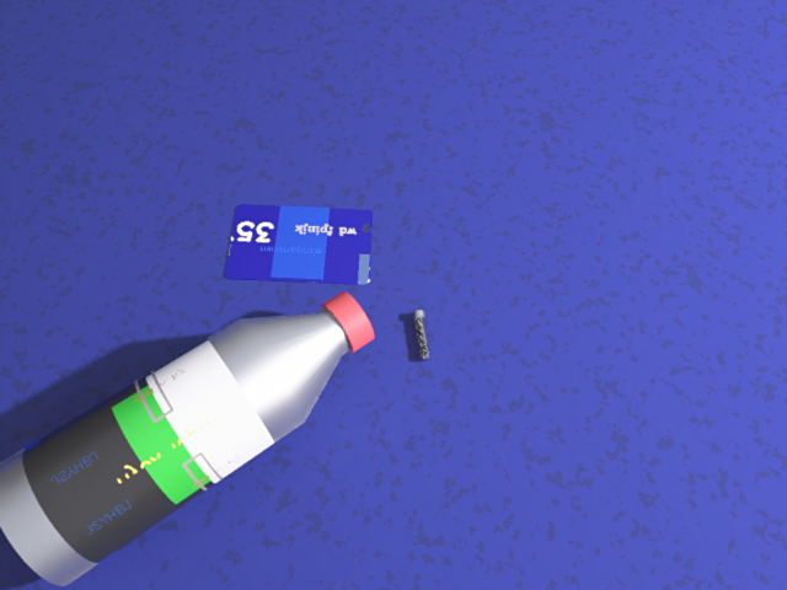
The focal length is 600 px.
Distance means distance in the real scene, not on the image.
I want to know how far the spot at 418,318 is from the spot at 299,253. about 0.084 meters
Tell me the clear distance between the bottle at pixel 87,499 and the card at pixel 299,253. about 0.033 meters
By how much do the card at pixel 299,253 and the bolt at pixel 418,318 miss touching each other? about 0.033 meters
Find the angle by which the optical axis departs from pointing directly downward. about 27 deg
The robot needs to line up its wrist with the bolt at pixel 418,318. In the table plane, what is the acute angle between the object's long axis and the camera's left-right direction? about 83 deg
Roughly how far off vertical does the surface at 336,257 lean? about 90 deg
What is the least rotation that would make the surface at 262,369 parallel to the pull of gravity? about 74 deg
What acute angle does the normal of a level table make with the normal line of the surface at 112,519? about 54 deg
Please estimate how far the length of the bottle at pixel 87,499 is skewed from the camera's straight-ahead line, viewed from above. about 49 deg
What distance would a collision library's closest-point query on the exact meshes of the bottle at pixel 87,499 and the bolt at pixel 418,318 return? about 0.031 meters
